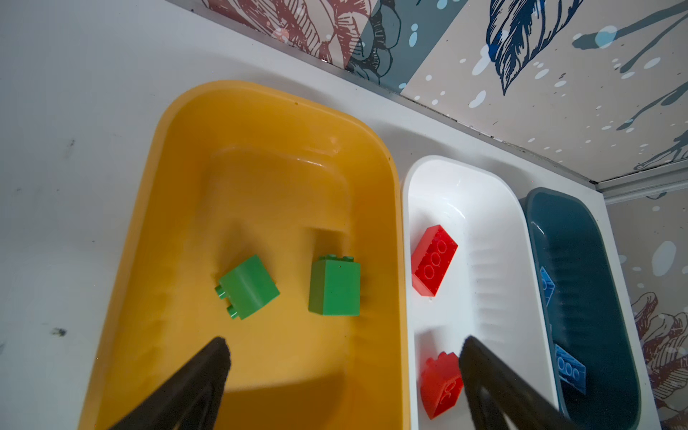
Q1. If a plate must go to the right of both the red lego at pixel (x=433, y=254) and the green lego at pixel (x=247, y=285) in the image, which one must it go beside, the green lego at pixel (x=247, y=285) or the red lego at pixel (x=433, y=254)? Format: JSON
A1. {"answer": "the red lego"}

Q2. Is the x-value of the green lego at pixel (x=247, y=285) larger than that of the red lego at pixel (x=433, y=254) in the image? Format: JSON
A2. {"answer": "no"}

Q3. Which vertical line of a 3x3 composition grid lies farther from the white tub at pixel (x=486, y=302): left or right? Format: JSON
A3. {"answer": "left"}

